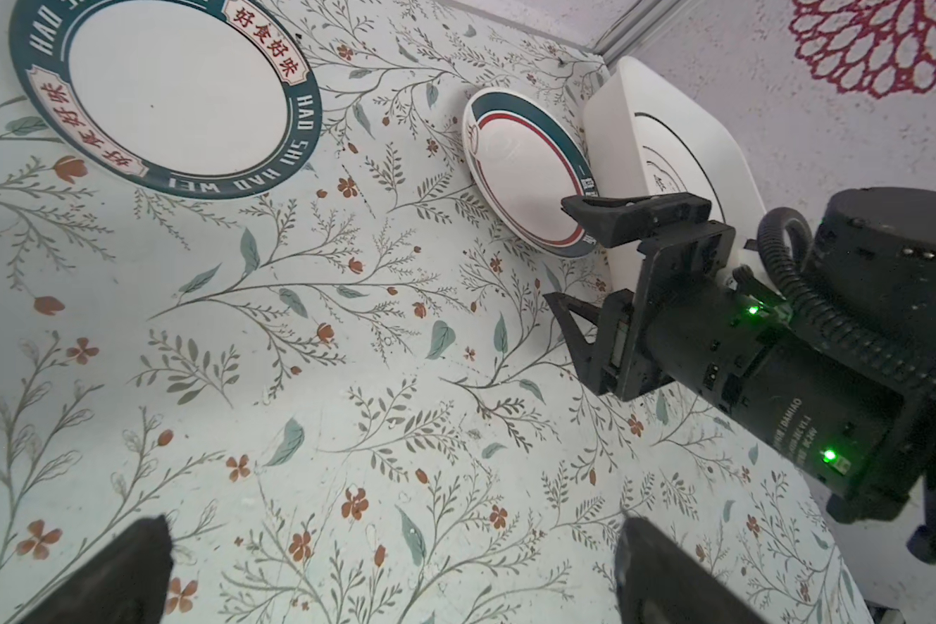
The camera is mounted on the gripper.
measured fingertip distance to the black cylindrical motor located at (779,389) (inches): 8.0
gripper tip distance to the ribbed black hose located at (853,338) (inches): 7.3
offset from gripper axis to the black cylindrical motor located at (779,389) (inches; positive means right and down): 6.6, 1.9
